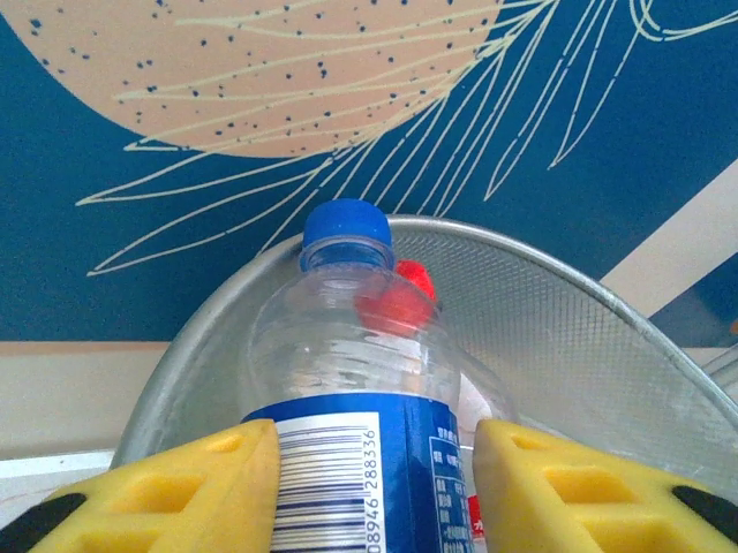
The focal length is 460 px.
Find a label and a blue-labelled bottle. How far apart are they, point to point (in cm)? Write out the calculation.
Label: pixel (373, 477), depth ≈ 9.3 cm
Blue-labelled bottle: pixel (354, 365), depth ≈ 10.6 cm
Difference in the image plane ≈ 2.1 cm
Depth difference = 10.6 - 9.3 = 1.3 cm
Total distance = sqrt(difference in the image plane^2 + depth difference^2) = sqrt(2.1^2 + 1.3^2) = 2.5 cm
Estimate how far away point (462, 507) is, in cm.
10.3
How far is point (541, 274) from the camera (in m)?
0.23
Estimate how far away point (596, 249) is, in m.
0.33
